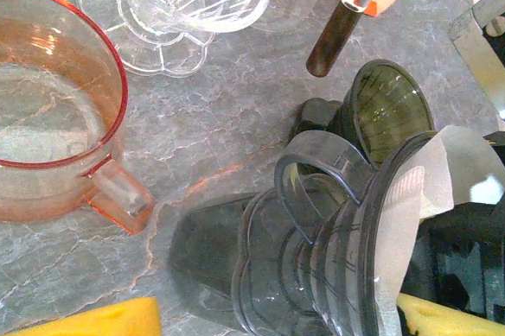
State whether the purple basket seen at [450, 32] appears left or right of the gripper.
The camera can't see the purple basket from here.
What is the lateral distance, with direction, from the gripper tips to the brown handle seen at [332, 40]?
right 51 millimetres
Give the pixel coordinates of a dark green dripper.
[388, 100]
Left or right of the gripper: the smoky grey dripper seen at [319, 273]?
right
